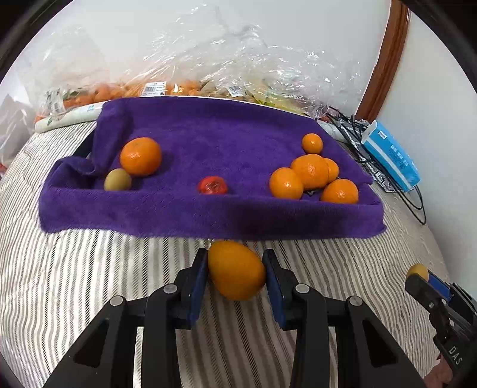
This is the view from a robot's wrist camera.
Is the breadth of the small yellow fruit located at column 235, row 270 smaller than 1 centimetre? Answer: Nope
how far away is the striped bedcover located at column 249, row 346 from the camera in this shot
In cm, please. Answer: 9.4 centimetres
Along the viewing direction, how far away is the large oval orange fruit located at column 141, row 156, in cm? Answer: 14.5 centimetres
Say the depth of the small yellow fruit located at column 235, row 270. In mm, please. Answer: 98 millimetres
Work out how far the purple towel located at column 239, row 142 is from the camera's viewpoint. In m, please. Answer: 0.232 metres
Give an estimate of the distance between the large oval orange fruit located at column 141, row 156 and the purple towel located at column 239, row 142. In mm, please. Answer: 131 millimetres
